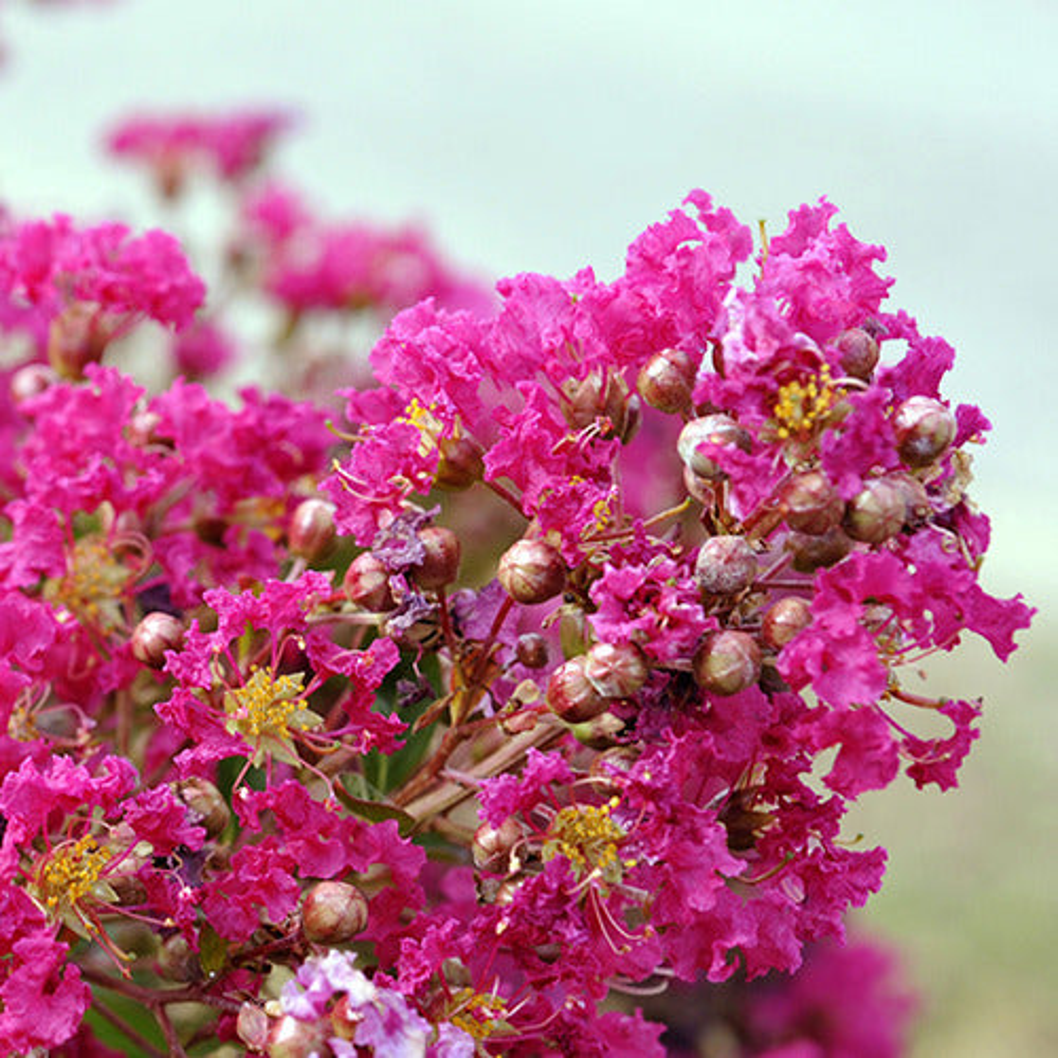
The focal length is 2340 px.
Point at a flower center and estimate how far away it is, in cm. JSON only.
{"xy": [587, 841], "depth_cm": 27.2}
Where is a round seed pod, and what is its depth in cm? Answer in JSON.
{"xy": [712, 436], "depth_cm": 26.1}
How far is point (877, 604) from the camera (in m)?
0.261
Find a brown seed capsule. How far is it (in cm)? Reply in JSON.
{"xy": [602, 405], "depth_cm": 27.8}
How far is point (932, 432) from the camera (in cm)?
26.0
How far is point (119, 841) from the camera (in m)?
0.276
